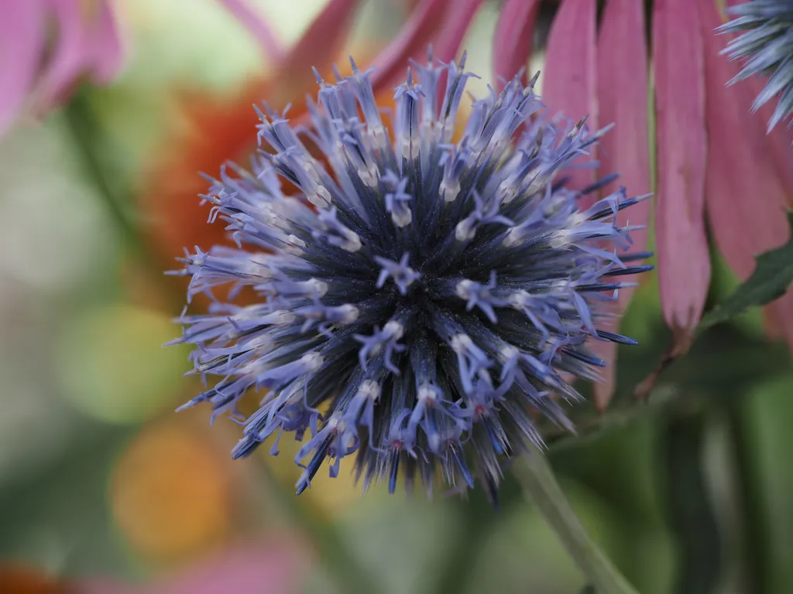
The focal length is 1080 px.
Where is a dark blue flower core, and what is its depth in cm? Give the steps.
Pixel: (406, 281)
Endpoints: (188, 404), (597, 135)
Apparent span = sqrt((597 - 188)^2 + (404 - 135)^2) = 490 px
Real span: about 4.3 cm
Depth = focal length * real span / apparent span = 1080 * 4.3 / 490 = 9.5 cm
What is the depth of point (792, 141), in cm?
9.9
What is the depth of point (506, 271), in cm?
9.5
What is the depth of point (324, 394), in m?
0.096
